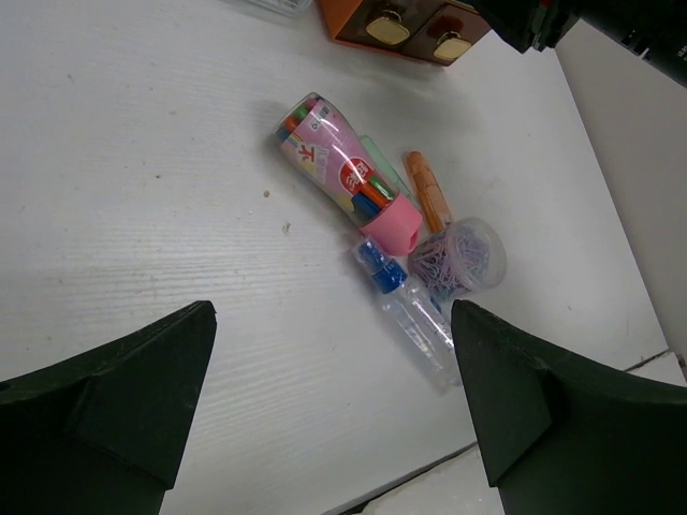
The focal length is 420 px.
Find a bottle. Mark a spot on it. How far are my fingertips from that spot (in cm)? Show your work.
Where the fingertips would meet: pixel (329, 309), depth ~ 14.9 cm
Bottle: pixel (406, 299), depth ~ 30.5 cm
Ahead = object depth - fingertip depth = 30.5 - 14.9 = 15.6 cm
Right of the fingertips ~ 4.9 cm
Down from the fingertips ~ 1.0 cm
Total distance = sqrt(ahead**2 + right**2 + down**2) = sqrt(15.6**2 + 4.9**2 + 1.0**2) = 16.4 cm
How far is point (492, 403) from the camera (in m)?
0.106
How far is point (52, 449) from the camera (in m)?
0.068
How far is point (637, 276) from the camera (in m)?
0.590
